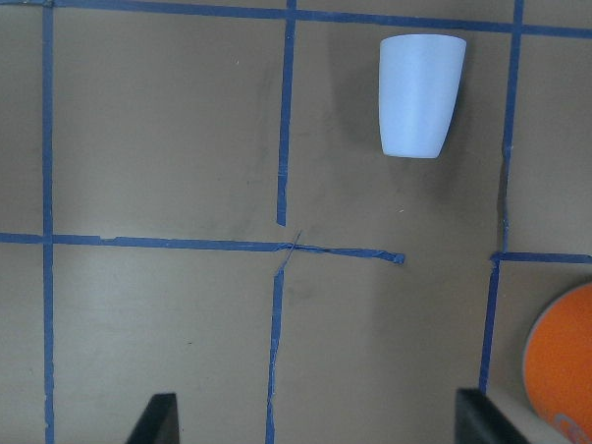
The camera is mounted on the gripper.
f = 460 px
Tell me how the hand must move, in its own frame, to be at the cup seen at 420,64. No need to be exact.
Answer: right 4in, up 7in, forward 10in
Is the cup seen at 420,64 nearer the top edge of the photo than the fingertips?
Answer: yes
